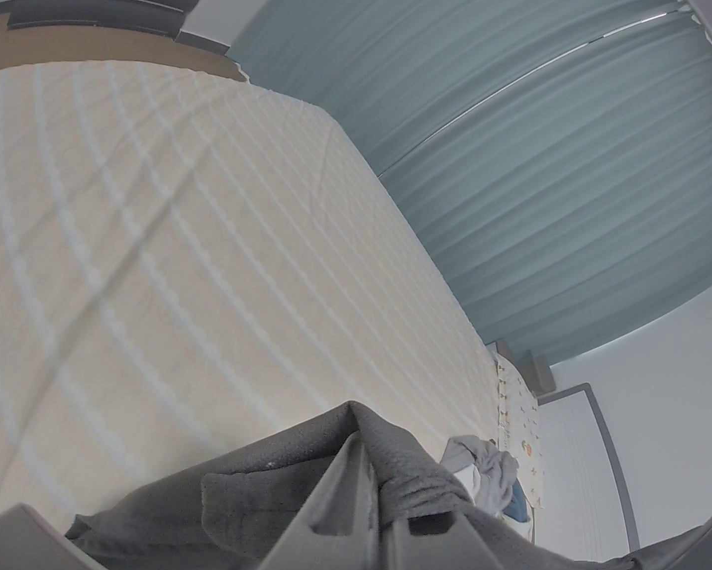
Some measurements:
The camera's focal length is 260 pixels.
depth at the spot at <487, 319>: 1.564 m
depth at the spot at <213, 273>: 0.352 m
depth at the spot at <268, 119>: 0.681 m
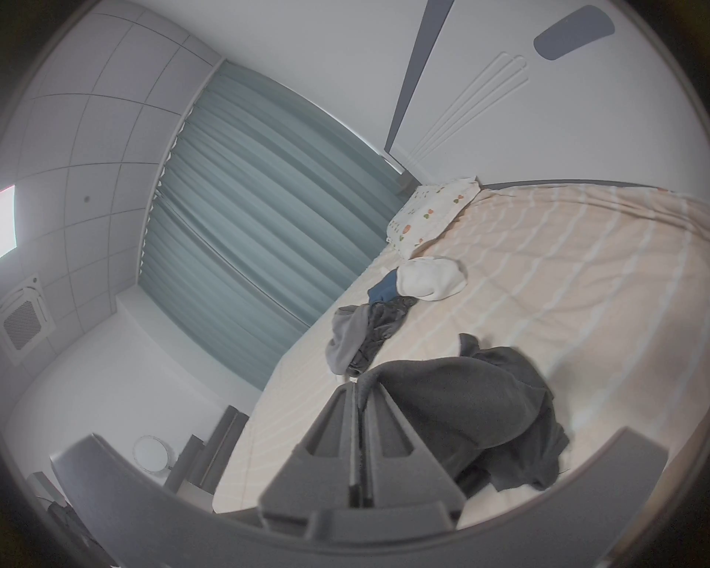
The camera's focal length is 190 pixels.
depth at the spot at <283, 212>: 1.608 m
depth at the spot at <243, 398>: 2.338 m
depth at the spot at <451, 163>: 0.620 m
